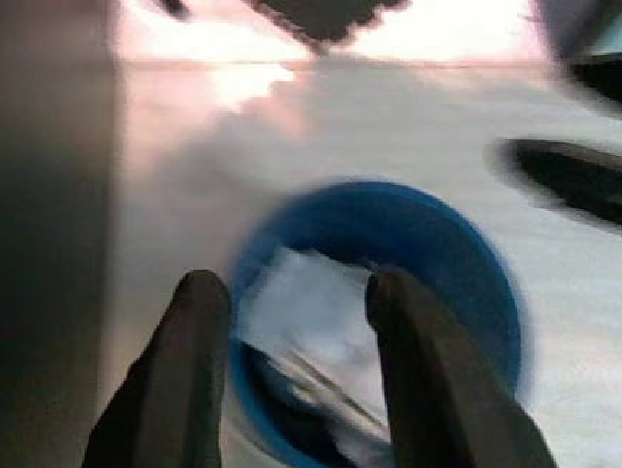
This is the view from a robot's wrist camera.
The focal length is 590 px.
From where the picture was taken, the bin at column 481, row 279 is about 60.4 centimeters away.
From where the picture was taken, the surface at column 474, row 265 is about 60.3 centimeters away.
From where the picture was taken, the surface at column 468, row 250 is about 59.6 centimeters away.
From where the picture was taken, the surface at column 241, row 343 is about 60.7 centimeters away.
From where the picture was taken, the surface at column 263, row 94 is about 87.0 centimeters away.
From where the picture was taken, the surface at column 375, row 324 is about 10.5 centimeters away.
